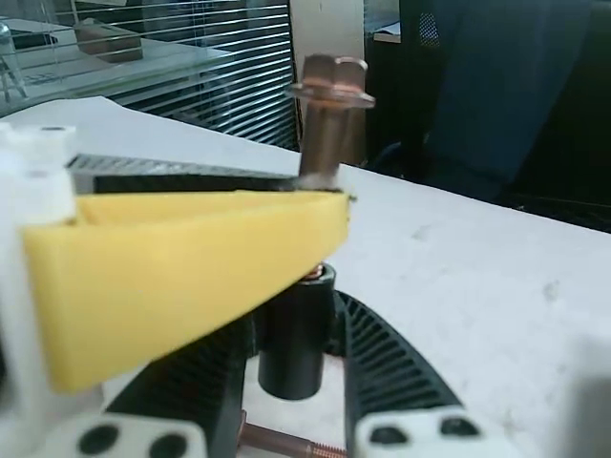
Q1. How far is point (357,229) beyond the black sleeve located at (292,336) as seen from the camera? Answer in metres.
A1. 0.27

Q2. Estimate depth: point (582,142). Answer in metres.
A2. 0.41

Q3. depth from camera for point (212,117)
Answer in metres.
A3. 1.10

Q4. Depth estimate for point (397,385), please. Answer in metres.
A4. 0.09

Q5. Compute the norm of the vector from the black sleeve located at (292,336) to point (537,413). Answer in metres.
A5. 0.19

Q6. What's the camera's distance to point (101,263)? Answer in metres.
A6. 0.06

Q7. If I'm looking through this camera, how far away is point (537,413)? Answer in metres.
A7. 0.24

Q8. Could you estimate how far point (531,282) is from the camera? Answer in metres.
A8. 0.33

